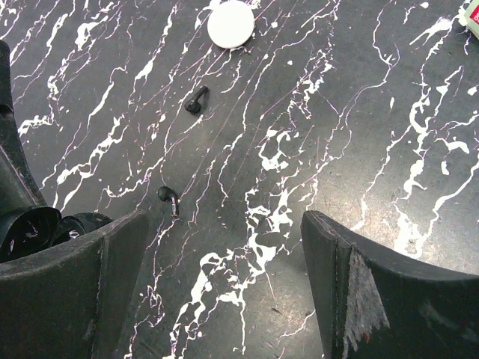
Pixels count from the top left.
Q1. During a right-to-left gripper sweep in the camera's view, is the black earbud at (167, 194) reached before or after the gripper's present spot?
A1. after

Q2. Should a stitched panorama frame go on the right or left edge to reveal more space on the side of the gripper opposite the black earbud at (167, 194)?
A2. right

